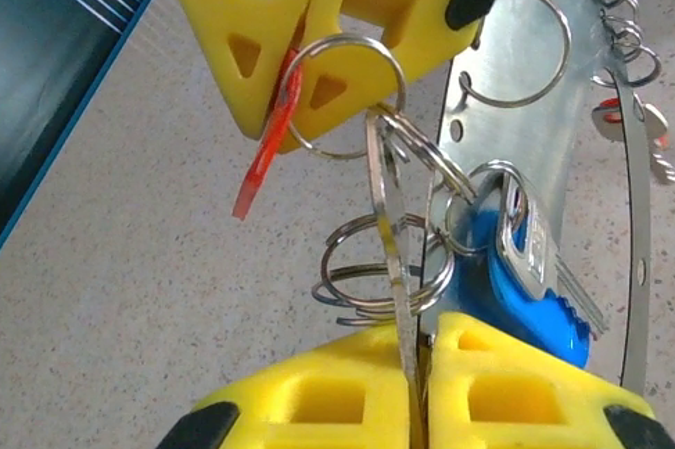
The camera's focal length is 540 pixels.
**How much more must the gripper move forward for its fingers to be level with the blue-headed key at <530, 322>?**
0.7 centimetres

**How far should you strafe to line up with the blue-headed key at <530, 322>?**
2.1 centimetres to the right

